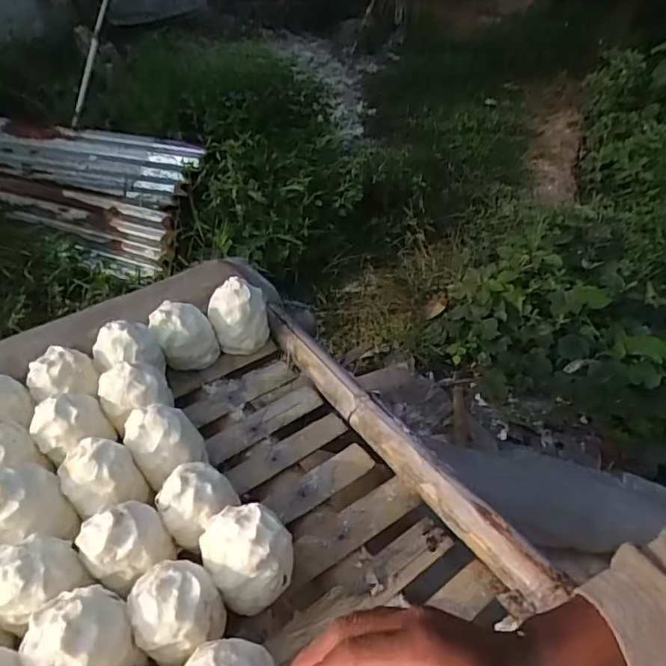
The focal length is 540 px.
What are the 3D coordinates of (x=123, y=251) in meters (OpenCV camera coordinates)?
(-0.837, -0.325, 2.170)

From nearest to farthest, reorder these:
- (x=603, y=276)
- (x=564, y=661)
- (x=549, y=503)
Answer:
(x=564, y=661), (x=549, y=503), (x=603, y=276)

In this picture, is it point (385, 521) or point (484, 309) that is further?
point (484, 309)

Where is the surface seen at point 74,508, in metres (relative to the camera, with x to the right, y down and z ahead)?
(-0.274, 0.186, 0.575)

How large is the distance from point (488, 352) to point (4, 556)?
150.6cm

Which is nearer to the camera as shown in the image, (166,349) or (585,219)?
(166,349)

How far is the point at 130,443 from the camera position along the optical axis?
0.605m

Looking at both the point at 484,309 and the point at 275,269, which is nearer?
the point at 484,309

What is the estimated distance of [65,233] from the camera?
7.325 feet

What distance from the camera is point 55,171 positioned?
7.891 ft

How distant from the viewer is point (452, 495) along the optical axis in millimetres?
640

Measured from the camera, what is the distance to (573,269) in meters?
1.966

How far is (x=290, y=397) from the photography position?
2.601 ft

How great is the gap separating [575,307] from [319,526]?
4.459 feet

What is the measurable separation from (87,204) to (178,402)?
1.697 meters

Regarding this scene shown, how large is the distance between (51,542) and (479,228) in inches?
92.56

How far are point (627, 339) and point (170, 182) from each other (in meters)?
1.813

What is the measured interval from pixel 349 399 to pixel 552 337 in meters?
1.172

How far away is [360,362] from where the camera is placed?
6.045ft

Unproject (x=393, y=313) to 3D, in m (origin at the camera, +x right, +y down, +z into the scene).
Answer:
(0.237, -0.077, 2.107)

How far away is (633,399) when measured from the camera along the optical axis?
153.6 cm

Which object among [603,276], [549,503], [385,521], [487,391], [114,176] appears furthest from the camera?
[114,176]

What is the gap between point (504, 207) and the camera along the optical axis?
2.714m
